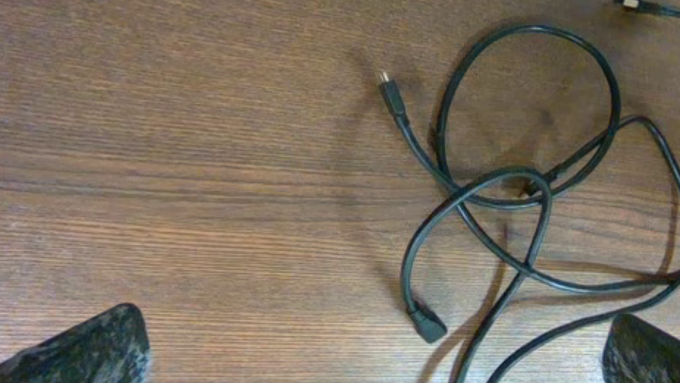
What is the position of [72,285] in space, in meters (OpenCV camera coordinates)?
(-0.137, 0.048, 0.262)

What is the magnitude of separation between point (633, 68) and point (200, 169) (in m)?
0.303

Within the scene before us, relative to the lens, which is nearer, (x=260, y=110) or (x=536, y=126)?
(x=260, y=110)

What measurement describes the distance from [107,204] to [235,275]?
76mm

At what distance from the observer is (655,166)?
33.0 centimetres

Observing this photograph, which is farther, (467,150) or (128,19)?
(467,150)

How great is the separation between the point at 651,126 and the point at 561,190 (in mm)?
90

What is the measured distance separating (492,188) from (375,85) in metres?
0.102

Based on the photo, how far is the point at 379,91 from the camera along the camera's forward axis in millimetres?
287

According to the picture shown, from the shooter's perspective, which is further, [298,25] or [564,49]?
[564,49]

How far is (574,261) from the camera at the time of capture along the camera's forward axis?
32.1 cm

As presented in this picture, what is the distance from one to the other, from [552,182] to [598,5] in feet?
0.430

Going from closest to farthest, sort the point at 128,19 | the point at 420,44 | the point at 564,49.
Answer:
1. the point at 128,19
2. the point at 420,44
3. the point at 564,49

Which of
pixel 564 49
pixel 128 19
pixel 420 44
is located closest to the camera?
pixel 128 19

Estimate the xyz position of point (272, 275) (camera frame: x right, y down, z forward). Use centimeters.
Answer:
(-3.8, 4.8, 28.1)

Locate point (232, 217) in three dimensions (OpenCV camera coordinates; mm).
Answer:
(-59, 14, 275)

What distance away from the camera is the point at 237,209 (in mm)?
275

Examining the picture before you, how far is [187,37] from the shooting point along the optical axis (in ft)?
0.867

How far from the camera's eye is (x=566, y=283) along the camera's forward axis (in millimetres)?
315

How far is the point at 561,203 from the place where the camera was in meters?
0.316

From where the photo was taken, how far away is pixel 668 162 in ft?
1.082

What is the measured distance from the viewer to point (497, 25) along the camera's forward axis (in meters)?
0.299

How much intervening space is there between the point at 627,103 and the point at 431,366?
230mm
